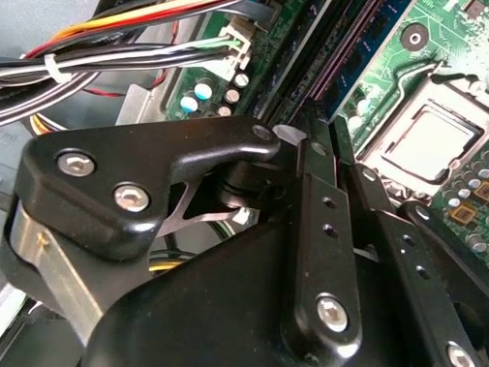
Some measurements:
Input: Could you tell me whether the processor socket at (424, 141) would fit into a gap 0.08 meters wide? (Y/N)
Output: Y
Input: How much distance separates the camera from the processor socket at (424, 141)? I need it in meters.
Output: 0.185 meters
